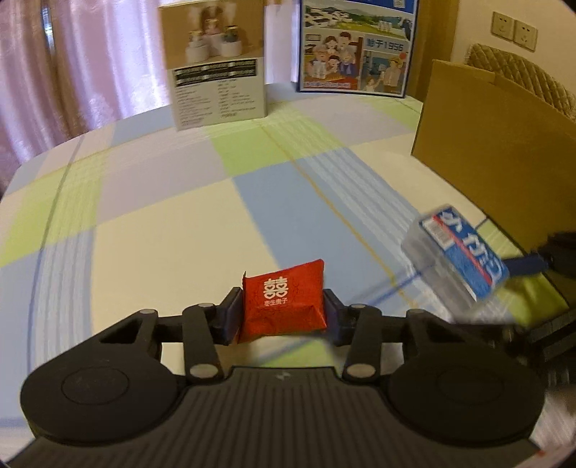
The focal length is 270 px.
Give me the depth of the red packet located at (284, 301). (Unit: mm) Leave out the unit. 134
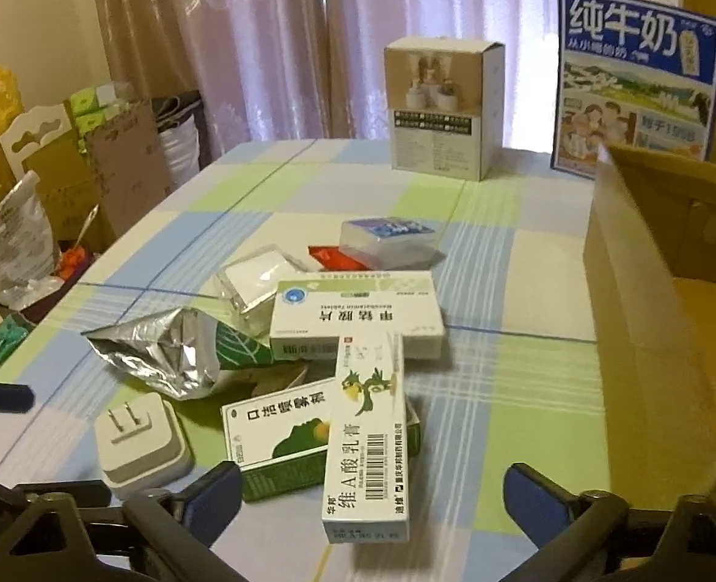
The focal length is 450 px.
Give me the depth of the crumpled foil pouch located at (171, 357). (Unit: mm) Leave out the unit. 315
